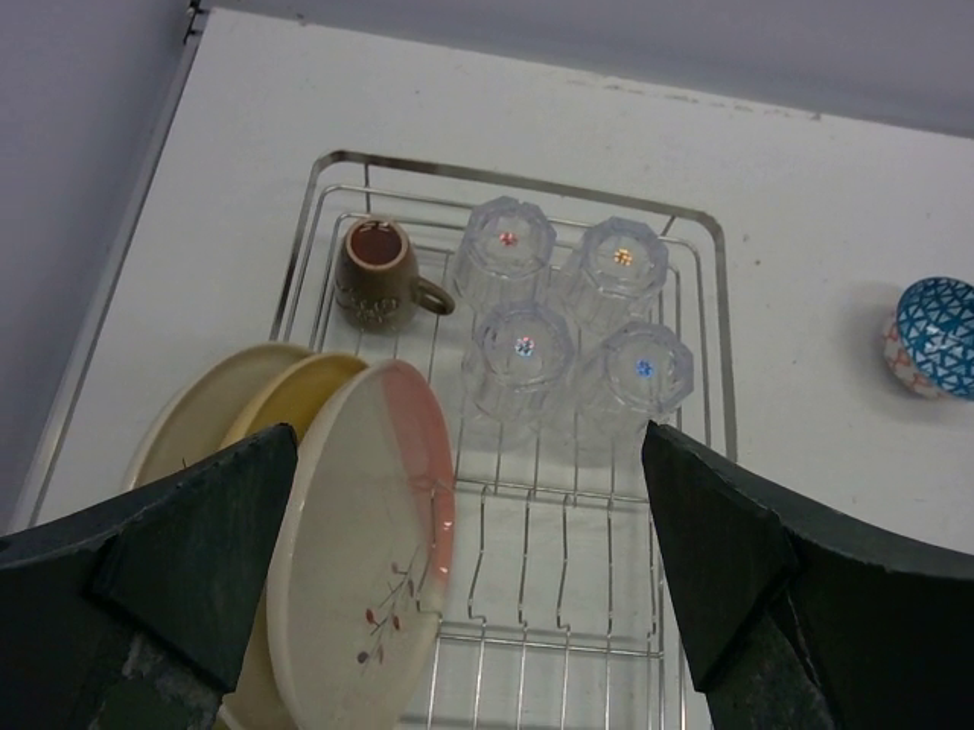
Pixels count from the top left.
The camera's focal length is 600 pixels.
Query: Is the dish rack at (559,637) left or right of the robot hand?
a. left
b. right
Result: b.
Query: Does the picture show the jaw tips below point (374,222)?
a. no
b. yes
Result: b.
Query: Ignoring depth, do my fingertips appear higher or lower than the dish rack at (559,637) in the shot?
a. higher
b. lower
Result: a.
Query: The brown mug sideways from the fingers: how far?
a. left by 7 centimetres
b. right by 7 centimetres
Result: a.
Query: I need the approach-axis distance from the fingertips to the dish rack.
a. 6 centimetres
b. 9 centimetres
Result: a.
